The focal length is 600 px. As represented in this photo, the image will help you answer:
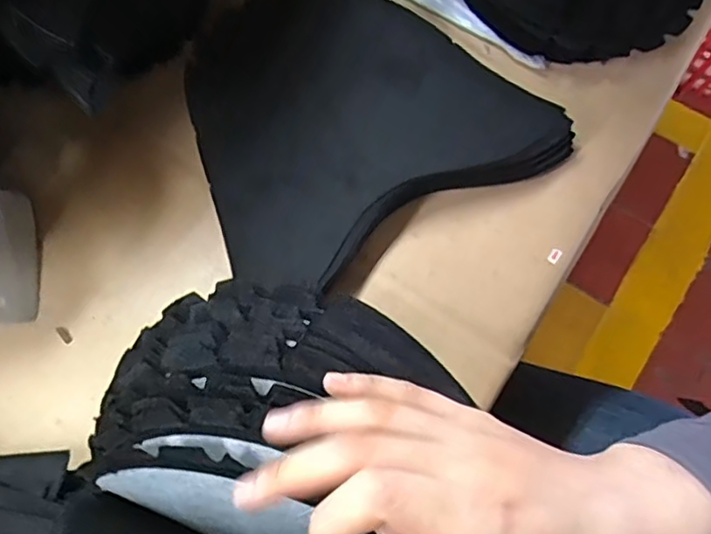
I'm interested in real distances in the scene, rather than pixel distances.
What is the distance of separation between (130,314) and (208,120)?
0.150 m

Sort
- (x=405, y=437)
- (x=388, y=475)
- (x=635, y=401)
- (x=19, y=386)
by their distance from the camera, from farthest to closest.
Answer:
1. (x=635, y=401)
2. (x=19, y=386)
3. (x=405, y=437)
4. (x=388, y=475)

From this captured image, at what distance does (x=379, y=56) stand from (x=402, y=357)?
0.254 metres

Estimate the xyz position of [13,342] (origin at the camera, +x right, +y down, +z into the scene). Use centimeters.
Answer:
(-24.6, 5.4, 42.2)

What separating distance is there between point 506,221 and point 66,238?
1.077ft

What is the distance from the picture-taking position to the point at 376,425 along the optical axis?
237mm

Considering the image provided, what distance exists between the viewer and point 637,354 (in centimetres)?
119.5

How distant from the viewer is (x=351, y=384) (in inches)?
10.05

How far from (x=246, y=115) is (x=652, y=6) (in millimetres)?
292

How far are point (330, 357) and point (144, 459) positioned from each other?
0.307 feet

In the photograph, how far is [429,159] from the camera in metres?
0.428

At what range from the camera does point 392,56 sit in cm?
44.2

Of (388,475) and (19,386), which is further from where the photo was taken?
(19,386)

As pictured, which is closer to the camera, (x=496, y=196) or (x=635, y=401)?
(x=496, y=196)

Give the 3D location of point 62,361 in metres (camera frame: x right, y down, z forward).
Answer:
(-0.209, 0.067, 0.419)

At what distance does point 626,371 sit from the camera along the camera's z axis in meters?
1.191

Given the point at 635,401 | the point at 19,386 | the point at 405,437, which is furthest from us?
the point at 635,401

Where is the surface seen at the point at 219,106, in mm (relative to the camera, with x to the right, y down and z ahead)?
(-97, -115, 424)

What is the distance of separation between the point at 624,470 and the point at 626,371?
1.025m

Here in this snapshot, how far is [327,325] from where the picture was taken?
0.277 m

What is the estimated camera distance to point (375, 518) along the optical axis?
0.660 ft

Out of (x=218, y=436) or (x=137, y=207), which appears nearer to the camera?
(x=218, y=436)

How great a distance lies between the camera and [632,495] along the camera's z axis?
0.805ft
